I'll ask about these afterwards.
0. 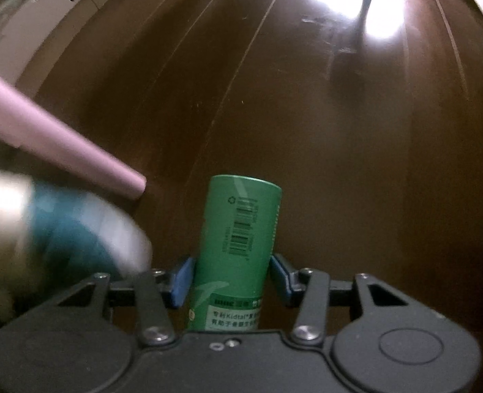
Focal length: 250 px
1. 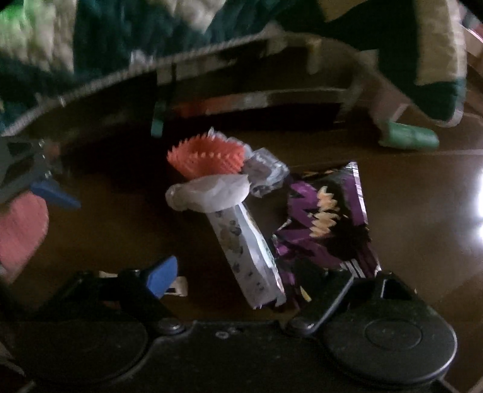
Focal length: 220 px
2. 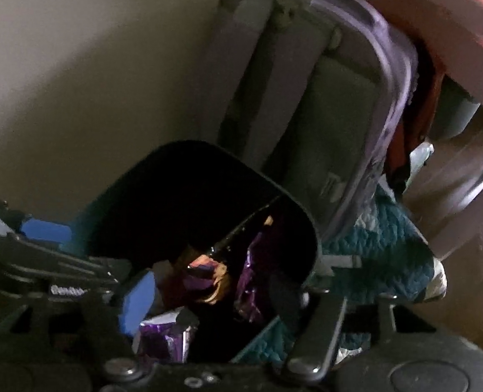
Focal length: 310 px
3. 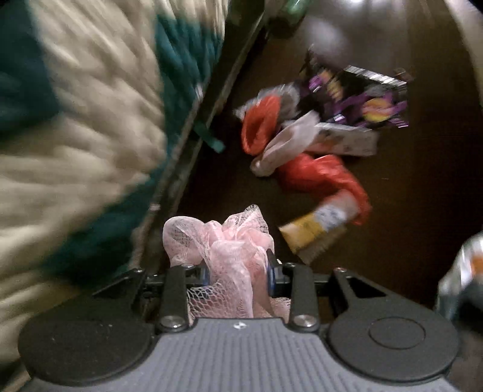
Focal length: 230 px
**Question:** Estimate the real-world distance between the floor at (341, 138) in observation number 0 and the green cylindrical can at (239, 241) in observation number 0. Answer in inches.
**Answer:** I get 11.0 inches.

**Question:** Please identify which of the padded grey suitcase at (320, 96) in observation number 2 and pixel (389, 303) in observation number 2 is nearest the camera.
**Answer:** Pixel (389, 303) in observation number 2 sits closer.

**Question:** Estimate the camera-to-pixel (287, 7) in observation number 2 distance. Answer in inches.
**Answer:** Its depth is about 11.9 inches.

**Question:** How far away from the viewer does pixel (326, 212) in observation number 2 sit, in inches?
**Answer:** Estimated at 16.6 inches.

